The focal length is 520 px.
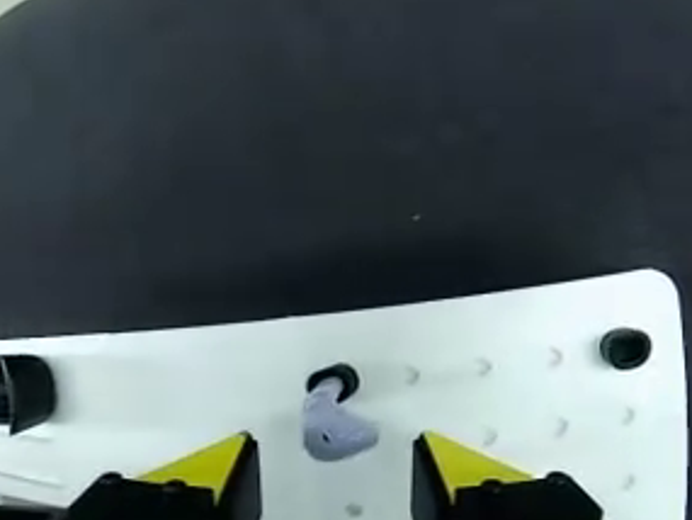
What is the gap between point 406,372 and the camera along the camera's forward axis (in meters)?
0.140

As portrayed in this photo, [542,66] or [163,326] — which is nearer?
[542,66]

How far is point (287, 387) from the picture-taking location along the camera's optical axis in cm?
14.9

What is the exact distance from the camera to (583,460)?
12.4cm

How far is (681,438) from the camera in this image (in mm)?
117

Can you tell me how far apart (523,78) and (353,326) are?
92mm

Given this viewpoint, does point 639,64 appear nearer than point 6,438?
Yes

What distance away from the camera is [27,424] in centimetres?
14.7

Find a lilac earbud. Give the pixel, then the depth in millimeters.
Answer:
(336,436), 111 millimeters

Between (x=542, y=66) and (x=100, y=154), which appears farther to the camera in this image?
(x=100, y=154)

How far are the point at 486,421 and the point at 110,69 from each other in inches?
7.71

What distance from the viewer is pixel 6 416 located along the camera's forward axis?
0.153m

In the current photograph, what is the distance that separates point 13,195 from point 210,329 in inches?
5.04

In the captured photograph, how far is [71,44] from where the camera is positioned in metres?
0.202

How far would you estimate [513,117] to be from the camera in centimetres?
14.7

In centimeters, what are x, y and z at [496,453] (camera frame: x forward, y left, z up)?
(13.1, -4.1, -5.3)

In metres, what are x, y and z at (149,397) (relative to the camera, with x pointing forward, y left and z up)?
(0.160, 0.066, -0.046)

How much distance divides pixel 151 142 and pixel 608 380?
0.172 meters
